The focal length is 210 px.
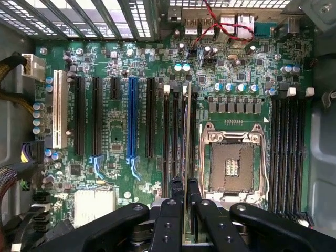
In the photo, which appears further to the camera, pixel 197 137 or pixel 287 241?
pixel 197 137

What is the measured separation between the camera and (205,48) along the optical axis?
226 mm

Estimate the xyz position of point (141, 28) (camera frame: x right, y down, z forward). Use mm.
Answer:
(-25, -98, 202)

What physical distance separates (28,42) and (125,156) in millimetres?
169

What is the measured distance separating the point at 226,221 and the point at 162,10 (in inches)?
7.77

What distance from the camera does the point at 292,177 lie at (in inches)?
9.29

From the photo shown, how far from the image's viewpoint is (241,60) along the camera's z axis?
0.24 m

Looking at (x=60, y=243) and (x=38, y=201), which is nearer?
(x=60, y=243)

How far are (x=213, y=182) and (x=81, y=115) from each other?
0.17 meters

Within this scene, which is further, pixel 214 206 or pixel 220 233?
pixel 214 206

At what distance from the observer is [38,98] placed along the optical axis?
0.779 feet

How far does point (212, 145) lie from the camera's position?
0.24m

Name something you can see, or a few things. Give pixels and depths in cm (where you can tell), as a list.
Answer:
- ram [184,136]
- empty CPU socket [231,164]: 23.9 cm
- white latch clip [167,88]: 21.9 cm

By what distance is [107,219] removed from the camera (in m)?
0.09

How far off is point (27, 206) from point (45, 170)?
0.145 feet

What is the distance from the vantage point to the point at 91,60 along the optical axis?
0.24m

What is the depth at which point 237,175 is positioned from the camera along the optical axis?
239 millimetres

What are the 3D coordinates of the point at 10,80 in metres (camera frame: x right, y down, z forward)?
(-0.164, -0.051, 0.214)
